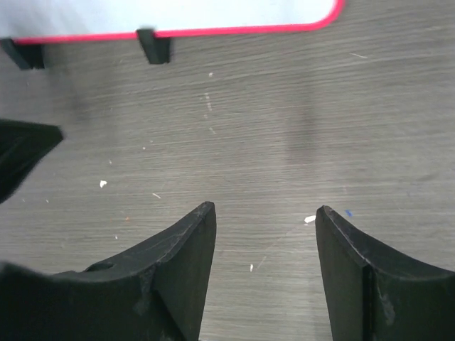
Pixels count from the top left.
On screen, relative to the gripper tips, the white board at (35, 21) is higher.
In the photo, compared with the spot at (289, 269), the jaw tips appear higher.
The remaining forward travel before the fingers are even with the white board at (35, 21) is 22 centimetres.
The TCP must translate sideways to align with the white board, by 22 centimetres left.
